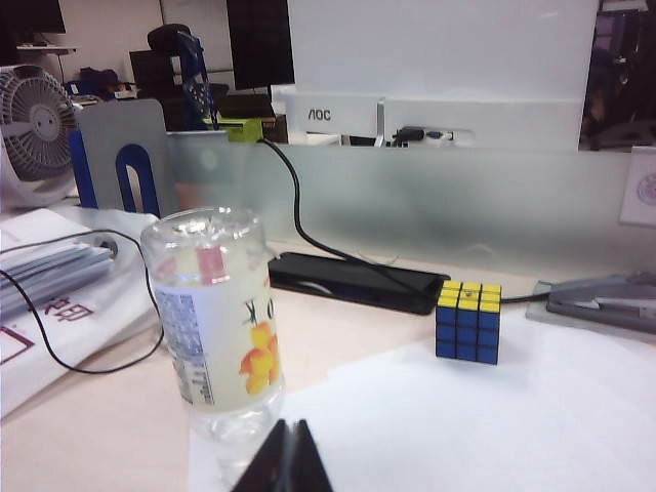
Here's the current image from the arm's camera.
**Question:** If a text caption were centered exactly between the bottle seen at (203, 253) and the grey stapler seen at (616, 299), on which side of the caption would the grey stapler seen at (616, 299) be: left or right?
**Answer:** right

**Question:** Towing the grey stapler seen at (616, 299) and the bottle seen at (203, 253) away from the lens together, is the grey stapler seen at (616, 299) the trailing one?
**Answer:** no

**Question:** Someone named the side of the bottle seen at (203, 253) that the grey stapler seen at (616, 299) is on and got it wrong. Which side did they name, left or right?
**Answer:** left

**Question:** If the grey stapler seen at (616, 299) were moved to exactly where the bottle seen at (203, 253) is, would it look smaller in the photo?
**Answer:** no

